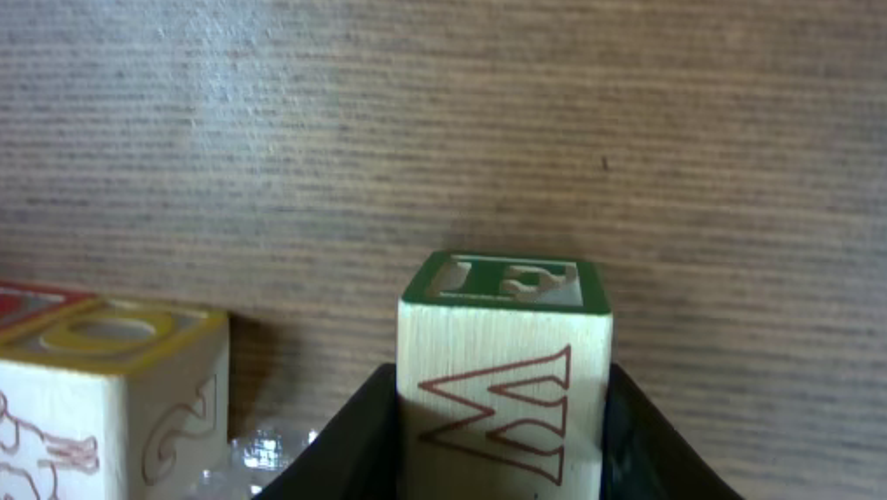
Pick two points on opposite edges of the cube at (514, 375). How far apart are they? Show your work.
Actual span ≈ 3.0 cm
Edges: (398, 375), (606, 375)
Apparent span = 606 - 398 = 208 px
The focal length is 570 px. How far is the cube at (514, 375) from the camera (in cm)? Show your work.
Distance = focal length × actual span / apparent span = 570 × 3.0 / 208 = 8.2 cm
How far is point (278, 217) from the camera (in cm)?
11.1
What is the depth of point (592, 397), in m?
0.081
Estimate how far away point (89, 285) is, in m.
0.117
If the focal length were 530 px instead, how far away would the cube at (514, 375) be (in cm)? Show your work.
Distance = focal length × actual span / apparent span = 530 × 3.0 / 208 = 7.6 cm
